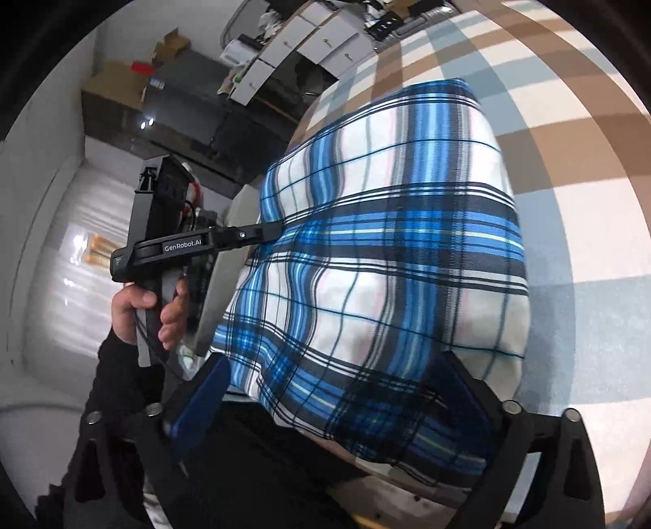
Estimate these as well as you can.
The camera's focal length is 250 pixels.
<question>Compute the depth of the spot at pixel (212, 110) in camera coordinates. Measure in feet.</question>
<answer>roughly 4.7 feet</answer>
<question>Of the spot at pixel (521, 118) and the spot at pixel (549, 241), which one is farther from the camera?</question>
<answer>the spot at pixel (521, 118)</answer>
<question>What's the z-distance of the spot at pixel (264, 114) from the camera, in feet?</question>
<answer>roughly 4.8 feet</answer>
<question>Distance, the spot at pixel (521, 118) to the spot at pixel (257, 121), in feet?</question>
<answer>roughly 5.9 feet</answer>
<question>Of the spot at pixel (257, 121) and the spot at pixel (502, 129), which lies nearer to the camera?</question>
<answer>the spot at pixel (502, 129)</answer>
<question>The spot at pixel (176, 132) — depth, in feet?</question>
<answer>roughly 5.4 feet</answer>
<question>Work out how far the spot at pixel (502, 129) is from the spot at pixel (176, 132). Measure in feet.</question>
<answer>roughly 8.1 feet</answer>
